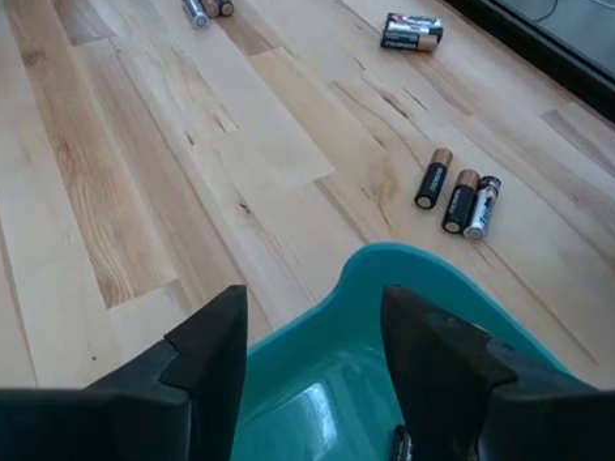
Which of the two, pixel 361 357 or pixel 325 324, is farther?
pixel 361 357

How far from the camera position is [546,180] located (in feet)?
1.029

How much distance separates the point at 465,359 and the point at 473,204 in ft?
0.761

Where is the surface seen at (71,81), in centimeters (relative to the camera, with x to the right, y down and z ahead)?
(-19.7, -12.4, 33.5)

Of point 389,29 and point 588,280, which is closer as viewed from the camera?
point 588,280

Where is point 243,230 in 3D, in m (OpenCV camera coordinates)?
(-0.041, 0.000, 0.268)

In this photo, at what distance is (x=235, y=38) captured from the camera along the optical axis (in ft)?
1.261

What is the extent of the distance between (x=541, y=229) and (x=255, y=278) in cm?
19.0

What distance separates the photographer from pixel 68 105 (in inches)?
12.57

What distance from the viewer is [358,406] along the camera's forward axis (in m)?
0.212

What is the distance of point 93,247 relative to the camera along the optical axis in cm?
25.1

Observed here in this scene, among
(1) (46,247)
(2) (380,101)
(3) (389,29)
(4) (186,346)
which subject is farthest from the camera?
(3) (389,29)

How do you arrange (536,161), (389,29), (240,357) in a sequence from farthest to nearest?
(389,29), (536,161), (240,357)

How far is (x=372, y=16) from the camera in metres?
0.420

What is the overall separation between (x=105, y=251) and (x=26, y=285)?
4.7 cm

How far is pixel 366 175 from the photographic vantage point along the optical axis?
11.91 inches

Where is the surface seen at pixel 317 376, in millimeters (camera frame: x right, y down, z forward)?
(5, 75, 217)

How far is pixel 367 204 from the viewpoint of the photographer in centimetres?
28.8

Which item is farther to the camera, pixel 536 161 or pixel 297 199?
pixel 536 161

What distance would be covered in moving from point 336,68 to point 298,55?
37 mm

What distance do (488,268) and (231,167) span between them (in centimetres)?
18.0

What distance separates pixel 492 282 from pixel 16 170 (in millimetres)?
324

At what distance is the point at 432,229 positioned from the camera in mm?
282
